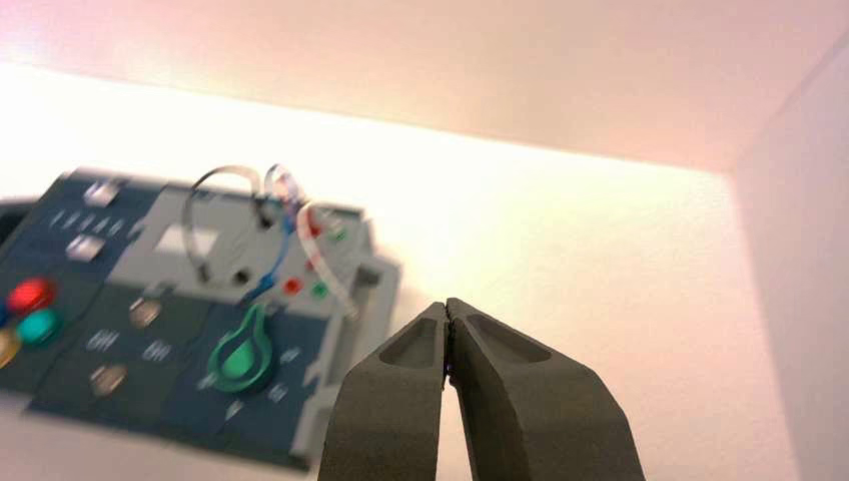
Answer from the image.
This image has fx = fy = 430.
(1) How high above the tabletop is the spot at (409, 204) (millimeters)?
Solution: Its height is 0 millimeters.
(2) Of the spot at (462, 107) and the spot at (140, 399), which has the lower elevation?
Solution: It's the spot at (462, 107).
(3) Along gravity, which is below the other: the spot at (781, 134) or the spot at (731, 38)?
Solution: It's the spot at (781, 134).
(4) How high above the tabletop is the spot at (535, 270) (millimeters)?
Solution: Its height is 0 millimeters.
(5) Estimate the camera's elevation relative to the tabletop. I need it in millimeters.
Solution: It's 407 millimeters up.
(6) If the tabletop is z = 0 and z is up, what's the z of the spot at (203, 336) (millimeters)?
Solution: Its height is 80 millimeters.
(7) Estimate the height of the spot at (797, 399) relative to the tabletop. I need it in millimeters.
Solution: Its height is 15 millimeters.
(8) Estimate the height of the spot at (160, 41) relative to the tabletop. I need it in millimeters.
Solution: Its height is 80 millimeters.
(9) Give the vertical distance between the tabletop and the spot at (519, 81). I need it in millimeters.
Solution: Its height is 90 millimeters.
